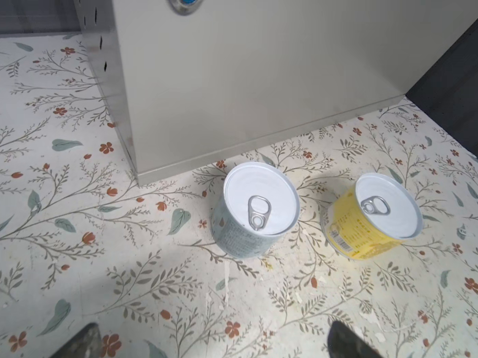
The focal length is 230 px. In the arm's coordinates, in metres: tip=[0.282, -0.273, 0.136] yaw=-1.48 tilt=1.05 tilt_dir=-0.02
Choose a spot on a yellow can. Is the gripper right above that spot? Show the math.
Yellow can: at (373, 218)
Going straight down, the gripper lands at: (184, 350)
Gap right in the image ≈ 0.173 m
Gap up in the image ≈ 0.102 m
Image right, in the arm's axes = (cos(yaw), sin(yaw)) = (cos(-1.48), sin(-1.48)) = (0.091, -0.996)
Image up, in the arm's axes = (-sin(yaw), cos(yaw)) = (0.996, 0.091)
Move = gap right × image right + gap up × image up = 0.173 × (0.091, -0.996) + 0.102 × (0.996, 0.091) = (0.117, -0.163) m
Target = tip + move = (0.282, -0.273) + (0.117, -0.163) = (0.399, -0.436) m
Distance to move = √(0.117² + (-0.163)²) = 0.201 m
Lined up (within 0.02 m)? 0.201 ≥ 0.02, so no
